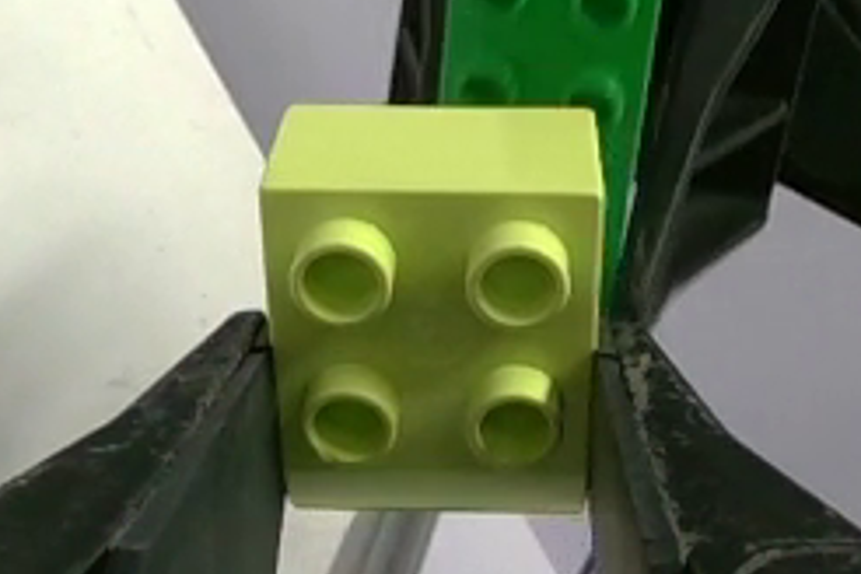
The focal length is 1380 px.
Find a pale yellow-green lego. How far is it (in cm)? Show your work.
Position in the image: (432, 232)
Edges: (434, 106), (434, 509)
Size in the image = 509 - 106 = 403 px
Real size ≈ 4.0 cm
Distance = focal length * real size / size in the image = 1380 * 4.0 / 403 = 13.7 cm
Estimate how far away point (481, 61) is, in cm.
21.0
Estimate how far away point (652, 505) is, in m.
0.091
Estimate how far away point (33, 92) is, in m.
0.570
